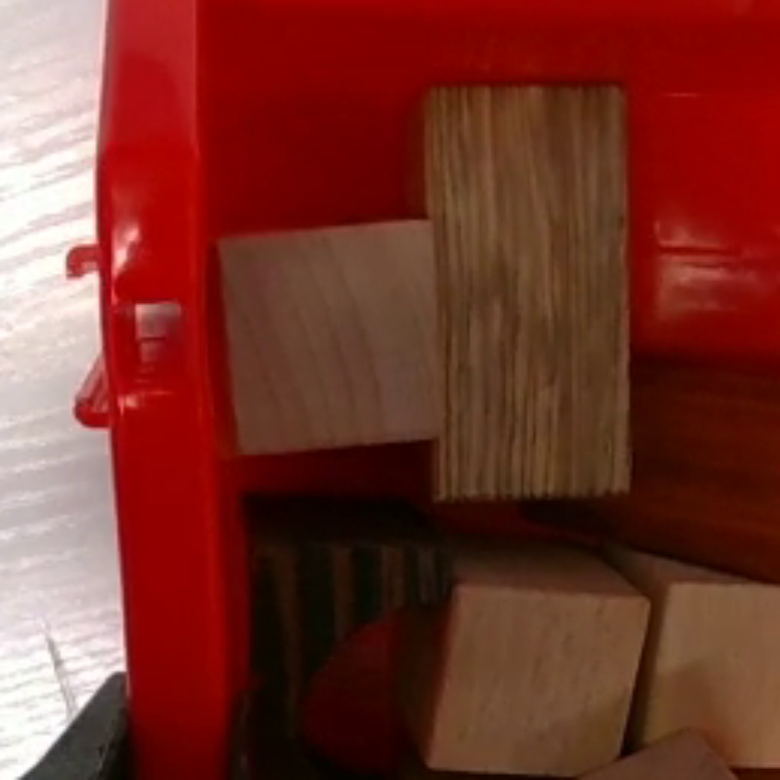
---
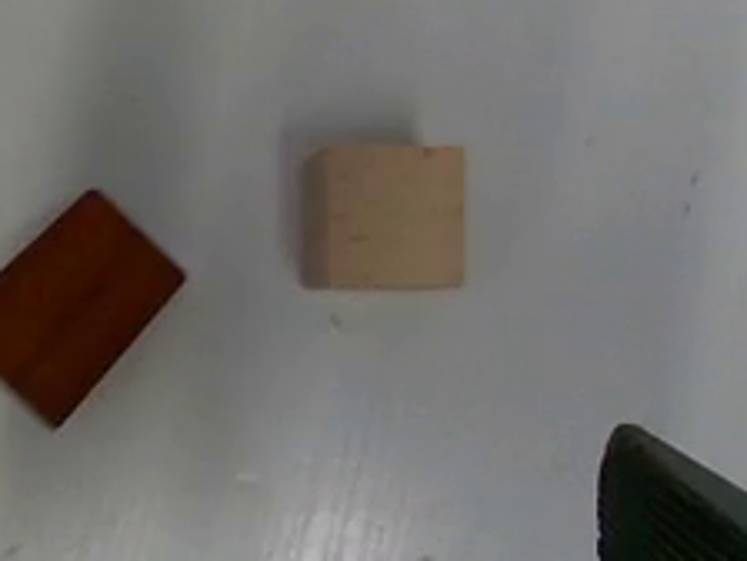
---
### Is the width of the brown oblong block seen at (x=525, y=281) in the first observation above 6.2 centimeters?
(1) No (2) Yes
1

